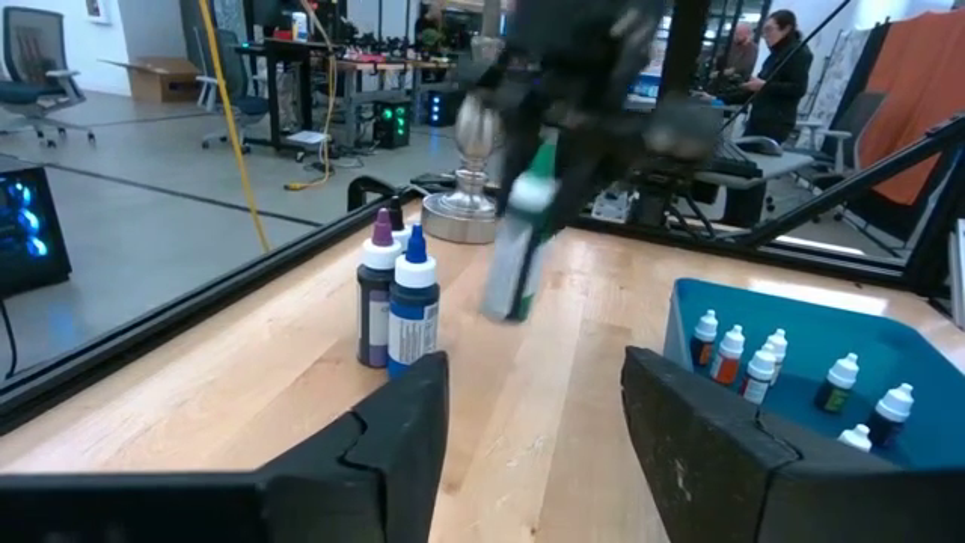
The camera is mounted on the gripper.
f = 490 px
Question: In the camera image, which way does the gripper travel when it goes straight from the food coloring bottle located at [833, 394] over to the green-tipped bottle located at [520, 234]: right or left?
Answer: left

Question: Sweeping the blue bottle located at [413, 293] away from the food coloring bottle located at [833, 394] means moving it which way in the image, right or left?
Answer: left

Question: Holding the gripper still, which way must the blue bottle located at [413, 293] be shifted, left or right as the camera sees it, to end up at the gripper?
Answer: right

Question: If you swept your eyes down from the top edge of the picture, which of the blue bottle located at [413, 293] or the food coloring bottle located at [833, 394] would you come to first?
Answer: the blue bottle

